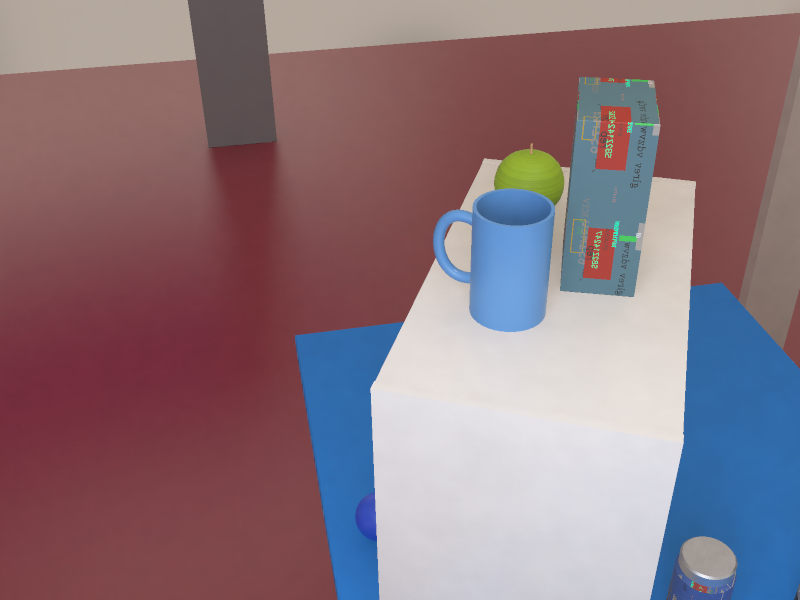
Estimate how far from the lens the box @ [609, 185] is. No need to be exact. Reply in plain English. The camera is 0.8 meters from the box @ [609, 185].
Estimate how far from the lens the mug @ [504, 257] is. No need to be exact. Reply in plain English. The camera is 0.7 meters from the mug @ [504, 257].
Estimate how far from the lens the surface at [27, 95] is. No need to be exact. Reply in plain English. The camera is 4.6 meters from the surface at [27, 95].
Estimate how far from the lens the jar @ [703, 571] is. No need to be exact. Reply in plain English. The camera is 0.9 meters from the jar @ [703, 571].
